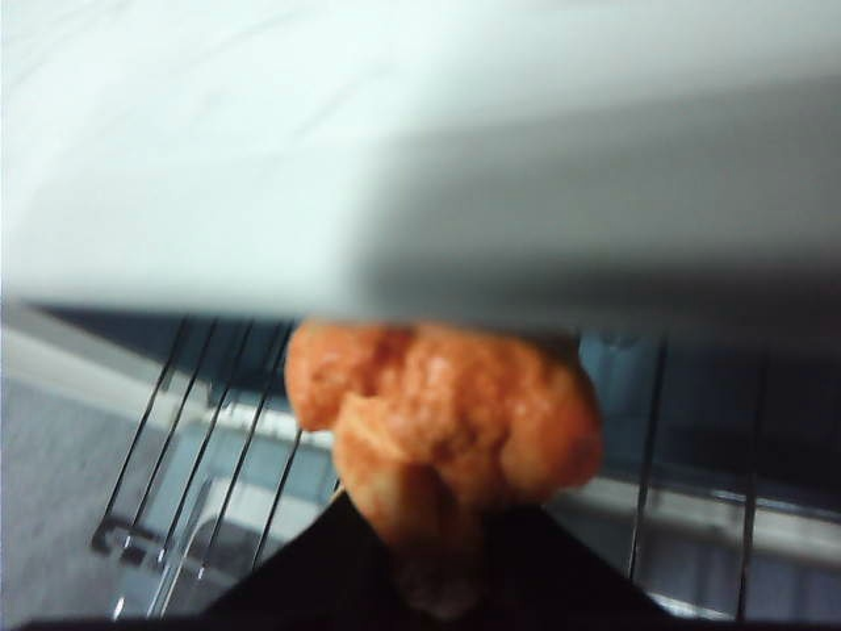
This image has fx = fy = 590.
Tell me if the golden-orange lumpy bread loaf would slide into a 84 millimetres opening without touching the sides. Yep
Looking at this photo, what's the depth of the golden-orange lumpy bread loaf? Approx. 79 millimetres
